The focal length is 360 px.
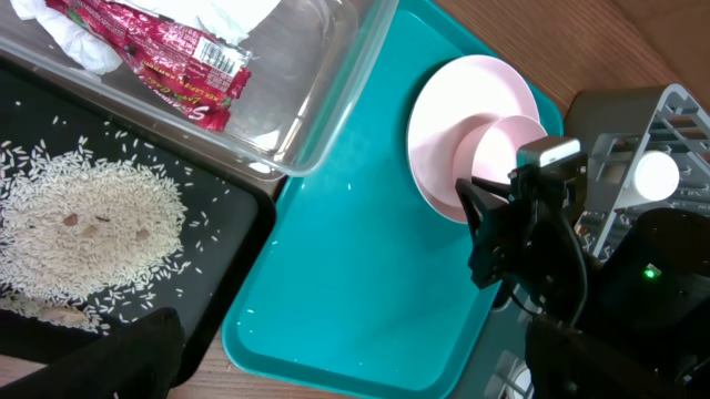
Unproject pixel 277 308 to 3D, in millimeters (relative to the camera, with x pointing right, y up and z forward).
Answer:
(-80, -110, 364)

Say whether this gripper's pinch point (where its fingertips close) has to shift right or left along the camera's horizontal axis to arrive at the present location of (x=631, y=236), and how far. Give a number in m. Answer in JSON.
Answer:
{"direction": "right", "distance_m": 0.170}

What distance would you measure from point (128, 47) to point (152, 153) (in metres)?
0.087

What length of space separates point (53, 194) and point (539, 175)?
0.371 metres

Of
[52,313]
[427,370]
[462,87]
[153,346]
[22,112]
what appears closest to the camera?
[153,346]

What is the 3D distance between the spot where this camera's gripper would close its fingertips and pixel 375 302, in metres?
0.322

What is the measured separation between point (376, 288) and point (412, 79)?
232mm

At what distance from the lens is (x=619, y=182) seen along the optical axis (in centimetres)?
39.3

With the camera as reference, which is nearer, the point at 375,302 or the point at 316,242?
the point at 316,242

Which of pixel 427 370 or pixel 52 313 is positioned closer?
pixel 52 313

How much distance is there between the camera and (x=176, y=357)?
93mm

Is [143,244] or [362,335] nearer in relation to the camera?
[143,244]

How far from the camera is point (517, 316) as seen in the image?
1.409ft

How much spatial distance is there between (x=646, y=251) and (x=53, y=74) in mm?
418

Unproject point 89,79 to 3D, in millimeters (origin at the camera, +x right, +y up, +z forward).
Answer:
(-200, 91, 265)

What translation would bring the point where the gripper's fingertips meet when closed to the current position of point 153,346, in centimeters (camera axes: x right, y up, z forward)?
(-4.6, 0.0, -1.4)

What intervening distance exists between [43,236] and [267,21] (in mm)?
254

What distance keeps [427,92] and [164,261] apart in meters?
0.300

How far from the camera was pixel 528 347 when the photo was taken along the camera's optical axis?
9.5 cm

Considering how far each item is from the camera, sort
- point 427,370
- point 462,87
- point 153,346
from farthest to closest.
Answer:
point 427,370 → point 462,87 → point 153,346

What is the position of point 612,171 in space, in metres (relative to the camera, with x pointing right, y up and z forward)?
(0.292, 0.034, 0.407)

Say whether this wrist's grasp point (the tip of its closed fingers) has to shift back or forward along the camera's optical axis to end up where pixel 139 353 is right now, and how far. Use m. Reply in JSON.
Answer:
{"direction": "back", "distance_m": 0.019}

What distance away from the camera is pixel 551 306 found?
271 mm

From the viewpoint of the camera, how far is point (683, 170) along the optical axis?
52.2cm

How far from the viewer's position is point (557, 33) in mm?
459

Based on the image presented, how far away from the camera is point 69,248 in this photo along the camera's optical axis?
288 millimetres

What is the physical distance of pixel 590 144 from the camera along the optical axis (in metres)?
0.439
